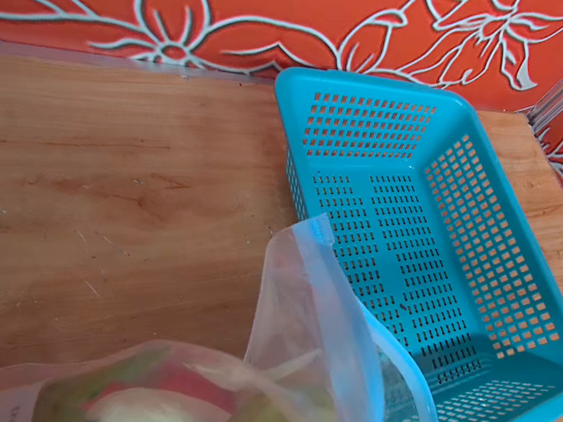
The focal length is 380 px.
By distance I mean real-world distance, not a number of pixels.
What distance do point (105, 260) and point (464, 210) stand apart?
387 mm

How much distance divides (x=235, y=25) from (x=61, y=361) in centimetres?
36.4

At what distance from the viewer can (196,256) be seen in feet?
1.26

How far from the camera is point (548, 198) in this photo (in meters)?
0.59

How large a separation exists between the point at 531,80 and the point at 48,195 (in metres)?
0.75

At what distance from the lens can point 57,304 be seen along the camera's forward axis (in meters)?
0.34

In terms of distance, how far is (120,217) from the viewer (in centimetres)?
38.4

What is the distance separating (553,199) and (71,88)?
701mm

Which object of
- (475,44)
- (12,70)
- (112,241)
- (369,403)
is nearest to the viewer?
(369,403)

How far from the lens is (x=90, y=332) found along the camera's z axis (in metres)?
0.33

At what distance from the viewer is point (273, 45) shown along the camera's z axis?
511 millimetres

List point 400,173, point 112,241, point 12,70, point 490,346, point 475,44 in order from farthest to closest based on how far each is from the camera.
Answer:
point 475,44 > point 400,173 > point 12,70 > point 490,346 > point 112,241

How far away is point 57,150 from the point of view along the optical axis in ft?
1.31

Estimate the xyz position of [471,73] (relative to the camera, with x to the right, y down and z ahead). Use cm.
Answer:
(32.4, -21.9, 60.6)

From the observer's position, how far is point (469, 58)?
0.58 m

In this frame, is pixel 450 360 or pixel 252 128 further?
pixel 252 128

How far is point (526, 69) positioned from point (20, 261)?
74.9 cm

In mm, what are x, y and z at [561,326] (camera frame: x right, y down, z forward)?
(289, 111, 332)

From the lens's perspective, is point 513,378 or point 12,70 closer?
point 513,378

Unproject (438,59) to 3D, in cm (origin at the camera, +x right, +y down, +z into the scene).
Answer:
(24.7, -22.2, 57.1)

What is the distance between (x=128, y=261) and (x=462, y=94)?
0.59 metres

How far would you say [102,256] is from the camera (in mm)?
364
